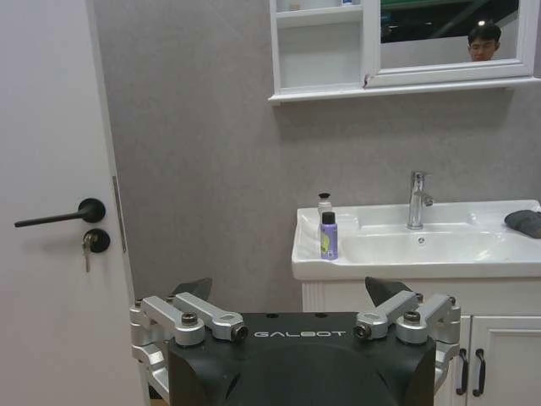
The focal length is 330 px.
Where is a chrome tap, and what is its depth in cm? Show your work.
Position in the image: (419, 199)
Endpoints: (418, 229), (423, 172)
Span in the image = sqrt((423 - 418)^2 + (229 - 172)^2) = 57 px
Physical span: about 18.9 cm
Depth = focal length * physical span / span in the image = 330 * 18.9 / 57 = 109.4 cm
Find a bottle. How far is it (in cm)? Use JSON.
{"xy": [330, 228], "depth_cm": 84.9}
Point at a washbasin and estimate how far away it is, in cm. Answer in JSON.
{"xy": [465, 240], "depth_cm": 104.5}
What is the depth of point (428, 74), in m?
0.979
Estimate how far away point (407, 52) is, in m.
0.999
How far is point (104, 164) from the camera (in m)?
0.671
